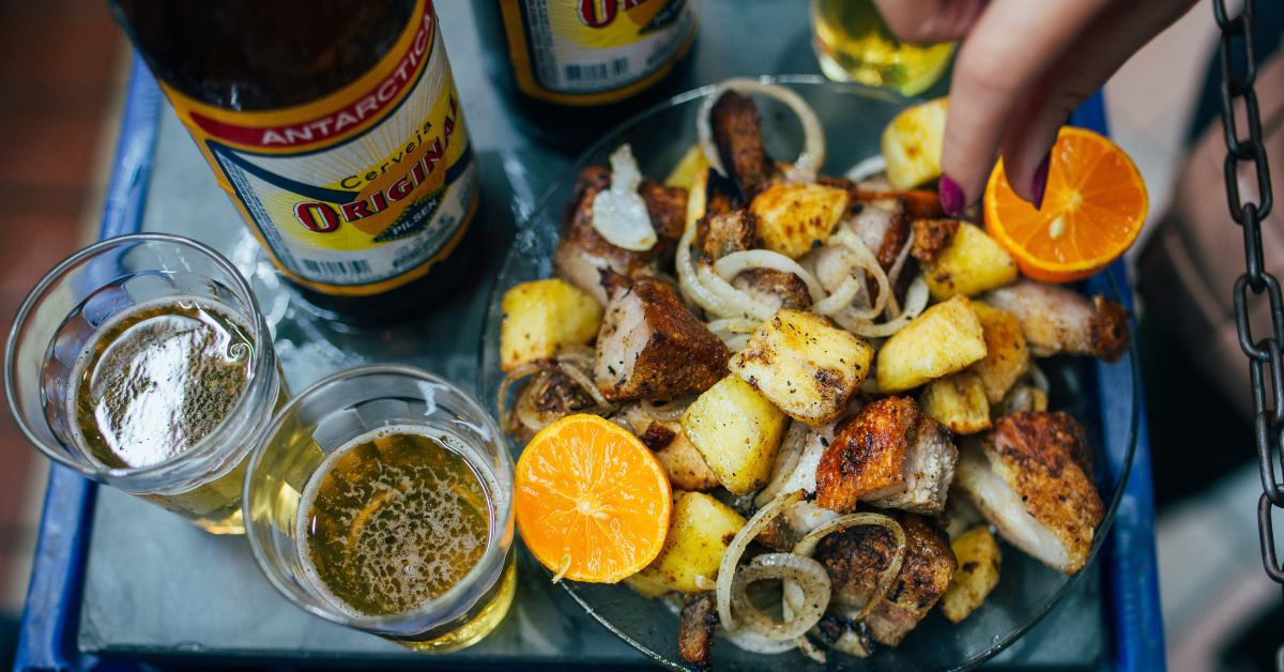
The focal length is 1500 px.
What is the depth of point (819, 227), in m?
0.424
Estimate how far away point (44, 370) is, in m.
0.406
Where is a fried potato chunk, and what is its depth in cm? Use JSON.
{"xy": [804, 365], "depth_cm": 38.7}
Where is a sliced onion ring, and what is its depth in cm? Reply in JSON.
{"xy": [739, 550], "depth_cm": 38.8}
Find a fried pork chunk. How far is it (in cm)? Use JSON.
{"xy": [1035, 486], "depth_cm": 39.9}
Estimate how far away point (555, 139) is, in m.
0.501
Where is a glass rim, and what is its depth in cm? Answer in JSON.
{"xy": [426, 608], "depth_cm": 37.0}
